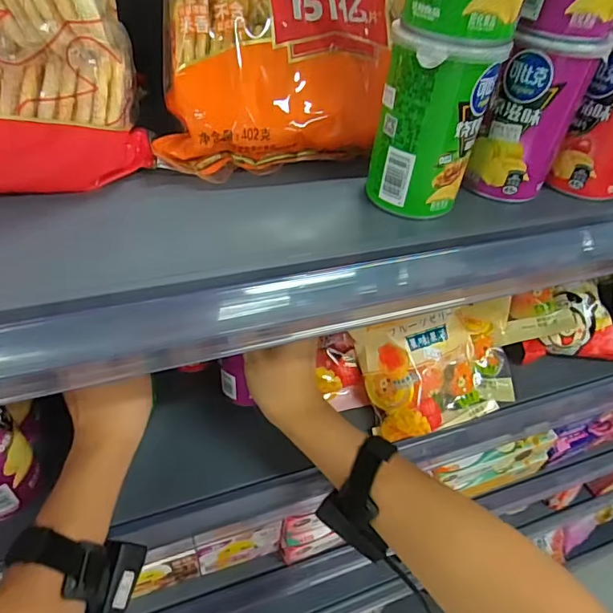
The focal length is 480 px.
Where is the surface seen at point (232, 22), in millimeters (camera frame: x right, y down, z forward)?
(-50, -190, 321)

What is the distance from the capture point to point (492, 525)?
36.0 centimetres

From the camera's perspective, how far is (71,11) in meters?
0.26

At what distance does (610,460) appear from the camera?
113.2 cm

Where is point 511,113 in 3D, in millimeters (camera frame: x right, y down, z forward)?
(140, -132, 328)

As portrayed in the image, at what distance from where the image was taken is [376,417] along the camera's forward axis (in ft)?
1.74

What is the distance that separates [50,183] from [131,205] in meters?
0.05

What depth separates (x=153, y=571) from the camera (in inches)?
23.47

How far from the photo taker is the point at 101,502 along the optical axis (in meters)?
0.36

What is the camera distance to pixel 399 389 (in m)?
0.52

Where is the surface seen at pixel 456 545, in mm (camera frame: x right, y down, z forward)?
(113, 179, 359)

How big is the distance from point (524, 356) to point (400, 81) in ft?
1.48

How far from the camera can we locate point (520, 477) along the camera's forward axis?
79.2 centimetres

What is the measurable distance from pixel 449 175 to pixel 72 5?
0.24 m

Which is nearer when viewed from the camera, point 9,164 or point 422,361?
point 9,164

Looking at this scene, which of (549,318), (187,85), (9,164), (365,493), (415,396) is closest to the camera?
(9,164)

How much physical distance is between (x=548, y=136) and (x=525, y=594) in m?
0.32

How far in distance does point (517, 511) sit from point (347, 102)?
1.11 metres

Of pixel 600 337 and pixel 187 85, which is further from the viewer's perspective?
pixel 600 337

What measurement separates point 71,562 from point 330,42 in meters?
0.40

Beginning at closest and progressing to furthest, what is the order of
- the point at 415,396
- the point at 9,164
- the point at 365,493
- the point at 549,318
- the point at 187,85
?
1. the point at 9,164
2. the point at 187,85
3. the point at 365,493
4. the point at 415,396
5. the point at 549,318

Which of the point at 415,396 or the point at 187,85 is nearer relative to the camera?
the point at 187,85

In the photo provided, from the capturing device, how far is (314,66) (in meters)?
0.34
